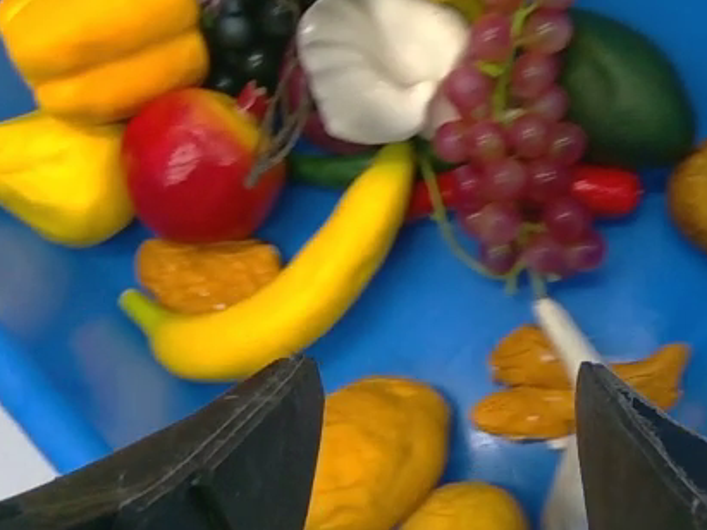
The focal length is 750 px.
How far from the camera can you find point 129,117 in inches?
14.96

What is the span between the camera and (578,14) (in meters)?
0.32

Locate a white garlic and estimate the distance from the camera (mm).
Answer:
(377,50), 322 mm

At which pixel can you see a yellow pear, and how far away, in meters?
[43, 172], 0.386 meters

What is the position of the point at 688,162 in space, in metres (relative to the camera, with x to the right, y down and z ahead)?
(0.148, -0.046, 0.313)

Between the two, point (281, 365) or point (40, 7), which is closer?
point (281, 365)

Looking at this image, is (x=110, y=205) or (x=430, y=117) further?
(x=110, y=205)

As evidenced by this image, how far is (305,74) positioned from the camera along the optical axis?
33.1 cm

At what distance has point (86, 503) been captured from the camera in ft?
0.26

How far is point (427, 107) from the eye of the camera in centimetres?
31.7

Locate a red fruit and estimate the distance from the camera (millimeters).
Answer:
(188, 164), 351 millimeters

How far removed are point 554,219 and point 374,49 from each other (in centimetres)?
10.5

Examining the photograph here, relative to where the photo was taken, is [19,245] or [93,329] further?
[19,245]

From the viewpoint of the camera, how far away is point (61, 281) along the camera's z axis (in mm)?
383

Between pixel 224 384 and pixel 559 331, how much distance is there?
0.525 ft

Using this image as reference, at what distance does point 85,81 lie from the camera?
362mm

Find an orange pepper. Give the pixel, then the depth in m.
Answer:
(95,23), 0.349 m

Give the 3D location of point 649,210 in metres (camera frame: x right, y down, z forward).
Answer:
(0.143, -0.026, 0.345)

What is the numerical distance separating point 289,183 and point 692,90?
0.684ft

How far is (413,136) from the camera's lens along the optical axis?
348mm

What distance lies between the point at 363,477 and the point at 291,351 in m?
0.08
